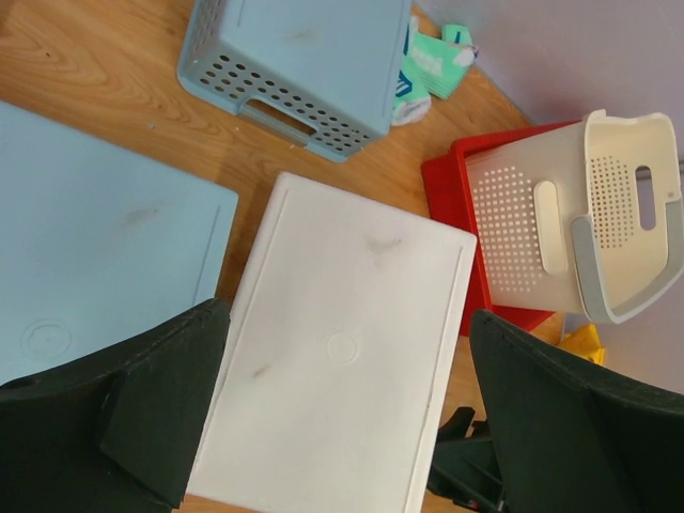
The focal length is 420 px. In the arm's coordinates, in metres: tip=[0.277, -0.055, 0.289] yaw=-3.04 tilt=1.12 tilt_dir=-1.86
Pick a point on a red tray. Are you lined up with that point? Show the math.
Red tray: pixel (445, 173)
Spot straight below the gripper: (180, 304)
Error right in the picture: about 0.336 m
Error up in the picture: about 0.180 m
Picture right, in the arm's axes = (cos(yaw), sin(yaw)) = (cos(-3.04), sin(-3.04)) = (-0.995, -0.101)
Picture up, in the arm's axes = (-sin(yaw), cos(yaw)) = (0.101, -0.995)
Move = error right * picture right + error up * picture up = 0.336 * (-0.995, -0.101) + 0.180 * (0.101, -0.995) = (-0.316, -0.213) m
Target = tip + move = (0.277, -0.055) + (-0.316, -0.213) = (-0.039, -0.268) m
Distance to move = sqrt((-0.316)^2 + (-0.213)^2) = 0.381 m
Lined up (within 0.02 m)? 0.381 >= 0.02, so no
